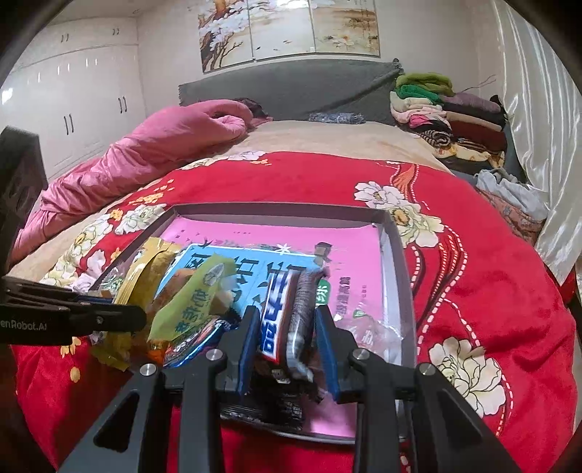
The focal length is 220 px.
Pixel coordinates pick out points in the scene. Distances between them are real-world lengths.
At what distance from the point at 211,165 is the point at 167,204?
0.236 metres

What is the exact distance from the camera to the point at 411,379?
0.063 meters

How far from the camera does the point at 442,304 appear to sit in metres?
0.150

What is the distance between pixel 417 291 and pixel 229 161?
20.93 inches

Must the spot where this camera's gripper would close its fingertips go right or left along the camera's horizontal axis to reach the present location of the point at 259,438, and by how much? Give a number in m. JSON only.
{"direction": "left", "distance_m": 0.018}

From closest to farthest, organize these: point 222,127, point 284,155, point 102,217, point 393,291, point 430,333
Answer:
1. point 430,333
2. point 393,291
3. point 102,217
4. point 284,155
5. point 222,127

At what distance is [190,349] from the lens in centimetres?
11.2

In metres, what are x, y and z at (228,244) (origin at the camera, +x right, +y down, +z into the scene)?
(-0.072, -0.012, 0.258)

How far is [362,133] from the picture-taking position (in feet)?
3.083

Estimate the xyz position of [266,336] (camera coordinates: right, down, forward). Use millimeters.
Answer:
(-11, 40, 104)

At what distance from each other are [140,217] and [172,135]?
0.464m

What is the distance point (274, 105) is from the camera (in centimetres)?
164.3

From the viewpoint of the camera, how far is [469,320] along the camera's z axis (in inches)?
5.42

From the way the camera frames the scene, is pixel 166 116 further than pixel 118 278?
Yes

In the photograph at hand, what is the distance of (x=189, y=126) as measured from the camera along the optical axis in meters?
0.636

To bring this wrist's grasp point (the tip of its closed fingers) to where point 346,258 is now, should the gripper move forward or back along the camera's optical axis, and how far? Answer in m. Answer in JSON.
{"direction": "forward", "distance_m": 0.088}

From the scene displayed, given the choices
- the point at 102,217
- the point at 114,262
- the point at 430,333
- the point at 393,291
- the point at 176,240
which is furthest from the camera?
the point at 102,217

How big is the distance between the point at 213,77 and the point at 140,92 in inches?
45.89

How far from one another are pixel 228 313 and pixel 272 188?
0.910 feet

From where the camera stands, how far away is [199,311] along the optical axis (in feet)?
0.458

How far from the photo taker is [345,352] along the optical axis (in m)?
0.081

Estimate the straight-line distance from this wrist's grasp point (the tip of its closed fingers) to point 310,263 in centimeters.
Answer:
9.7

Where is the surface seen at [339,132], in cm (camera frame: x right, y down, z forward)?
(25.0, -59.9, 96.2)

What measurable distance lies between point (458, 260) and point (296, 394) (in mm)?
196

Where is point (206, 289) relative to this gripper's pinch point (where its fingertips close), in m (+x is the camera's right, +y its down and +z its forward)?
(-0.056, -0.013, 0.011)

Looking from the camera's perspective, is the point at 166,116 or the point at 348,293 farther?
the point at 166,116
